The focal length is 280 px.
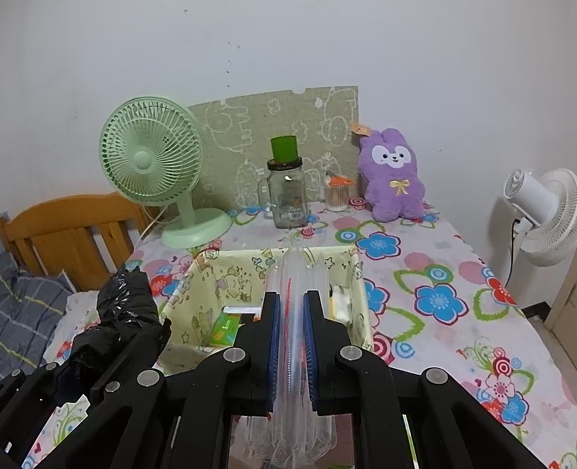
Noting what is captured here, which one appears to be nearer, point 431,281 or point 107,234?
point 431,281

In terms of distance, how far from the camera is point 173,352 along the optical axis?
202 mm

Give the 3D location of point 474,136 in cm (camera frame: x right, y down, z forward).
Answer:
(50.5, -26.4, 59.4)

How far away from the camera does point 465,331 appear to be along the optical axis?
279mm

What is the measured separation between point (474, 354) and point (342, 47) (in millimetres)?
634

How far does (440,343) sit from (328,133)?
512 mm

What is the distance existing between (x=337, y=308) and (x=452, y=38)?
2.316 feet

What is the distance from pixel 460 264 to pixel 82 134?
972 millimetres

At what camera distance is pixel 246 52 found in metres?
0.528

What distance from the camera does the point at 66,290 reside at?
28.87 inches

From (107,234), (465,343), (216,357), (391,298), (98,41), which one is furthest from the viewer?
(107,234)

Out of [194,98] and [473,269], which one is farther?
[194,98]

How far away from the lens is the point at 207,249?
1.796 feet

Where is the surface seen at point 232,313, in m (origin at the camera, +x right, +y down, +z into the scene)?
(-0.075, 0.105, 0.355)

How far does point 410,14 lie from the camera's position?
0.456 meters

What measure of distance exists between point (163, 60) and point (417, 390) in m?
0.742

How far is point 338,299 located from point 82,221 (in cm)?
83.8

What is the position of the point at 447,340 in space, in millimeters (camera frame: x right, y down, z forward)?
(190, 129, 276)

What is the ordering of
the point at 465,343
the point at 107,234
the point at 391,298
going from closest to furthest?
the point at 465,343, the point at 391,298, the point at 107,234

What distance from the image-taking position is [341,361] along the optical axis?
0.241 ft

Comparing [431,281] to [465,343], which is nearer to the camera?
[465,343]

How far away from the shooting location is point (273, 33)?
505 millimetres

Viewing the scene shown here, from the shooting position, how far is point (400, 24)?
474 millimetres
